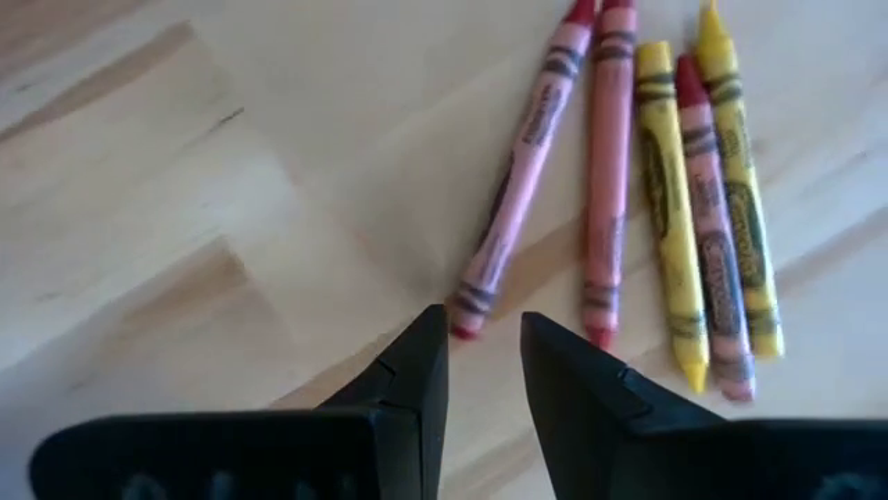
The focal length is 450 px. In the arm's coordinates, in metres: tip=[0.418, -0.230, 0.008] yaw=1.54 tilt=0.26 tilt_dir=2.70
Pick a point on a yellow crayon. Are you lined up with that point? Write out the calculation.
Yellow crayon: pixel (655, 82)
Spot straight below the gripper: (488, 317)
Offset right in the image: about 0.038 m
Offset up in the image: about 0.058 m
Image right, in the arm's axes = (cos(yaw), sin(yaw)) = (cos(1.54), sin(1.54)) = (0.031, 1.000)
Image up, in the arm's axes = (-sin(yaw), cos(yaw)) = (-1.000, 0.031)
Move = offset right * image right + offset up * image up = 0.038 * (0.031, 1.000) + 0.058 * (-1.000, 0.031) = (-0.057, 0.040) m
Target = tip + move = (0.418, -0.230) + (-0.057, 0.040) = (0.361, -0.190) m
Length of the move = sqrt((-0.057)^2 + 0.040^2) = 0.070 m
Lined up (within 0.02 m)? 0.070 >= 0.02, so no
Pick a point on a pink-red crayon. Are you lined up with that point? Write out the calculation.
Pink-red crayon: pixel (731, 365)
Spot straight below the gripper: (488, 317)
Offset right in the image: about 0.064 m
Offset up in the image: about -0.013 m
Image right, in the arm's axes = (cos(yaw), sin(yaw)) = (cos(1.54), sin(1.54)) = (0.031, 1.000)
Image up, in the arm's axes = (-sin(yaw), cos(yaw)) = (-1.000, 0.031)
Move = offset right * image right + offset up * image up = 0.064 * (0.031, 1.000) + (-0.013) * (-1.000, 0.031) = (0.015, 0.064) m
Target = tip + move = (0.418, -0.230) + (0.015, 0.064) = (0.433, -0.166) m
Length of the move = sqrt(0.015^2 + 0.064^2) = 0.066 m
Lined up (within 0.02 m)? 0.066 >= 0.02, so no
